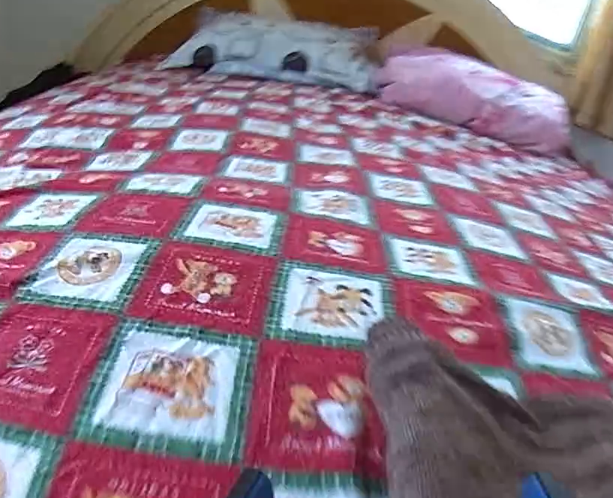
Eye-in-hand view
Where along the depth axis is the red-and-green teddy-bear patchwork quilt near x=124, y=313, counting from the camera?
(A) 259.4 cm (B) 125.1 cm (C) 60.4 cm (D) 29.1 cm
D
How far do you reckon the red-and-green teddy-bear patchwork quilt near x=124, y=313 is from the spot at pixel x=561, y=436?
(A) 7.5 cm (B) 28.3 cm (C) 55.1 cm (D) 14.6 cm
B
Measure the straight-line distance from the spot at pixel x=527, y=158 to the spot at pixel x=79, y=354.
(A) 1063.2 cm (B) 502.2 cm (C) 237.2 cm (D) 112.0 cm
D
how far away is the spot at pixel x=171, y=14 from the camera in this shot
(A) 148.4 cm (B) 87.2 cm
A
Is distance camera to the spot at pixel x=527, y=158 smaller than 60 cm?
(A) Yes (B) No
B
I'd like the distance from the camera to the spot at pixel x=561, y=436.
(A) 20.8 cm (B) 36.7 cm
A
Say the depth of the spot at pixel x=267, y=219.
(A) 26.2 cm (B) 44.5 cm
B
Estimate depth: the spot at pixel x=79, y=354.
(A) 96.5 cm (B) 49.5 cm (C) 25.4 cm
C
